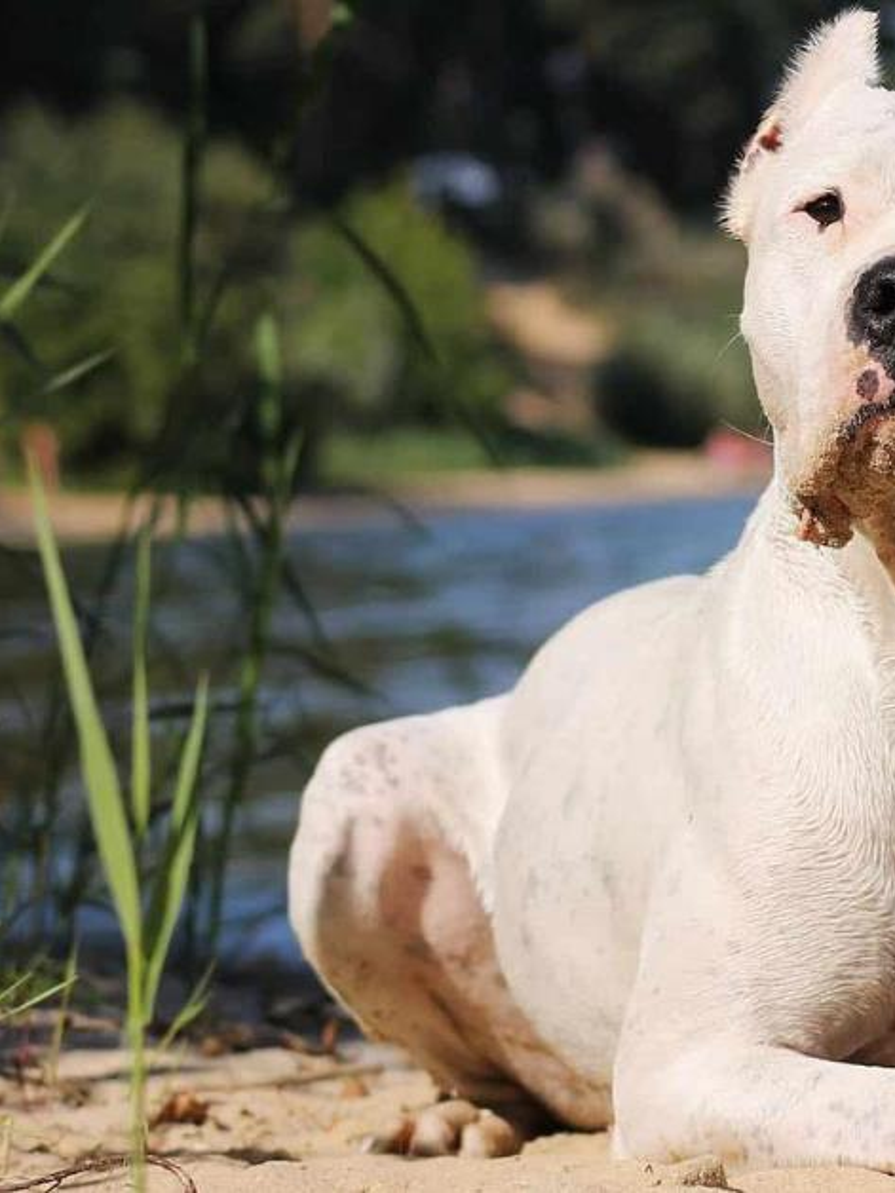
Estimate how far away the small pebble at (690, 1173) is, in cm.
343.0
